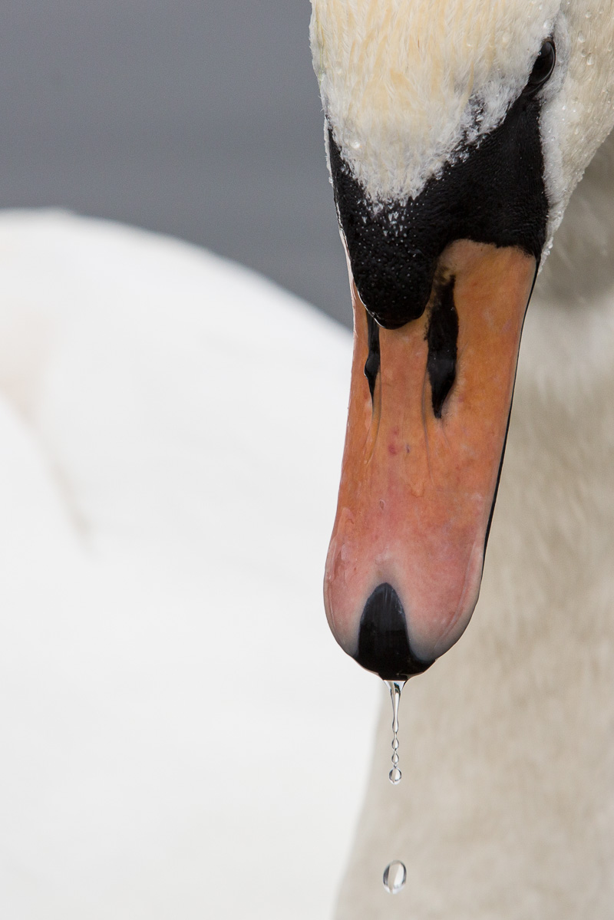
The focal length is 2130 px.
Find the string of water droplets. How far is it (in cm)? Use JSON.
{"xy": [395, 776], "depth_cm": 39.2}
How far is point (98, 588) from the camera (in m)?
0.54
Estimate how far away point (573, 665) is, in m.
0.37
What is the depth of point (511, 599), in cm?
37.1
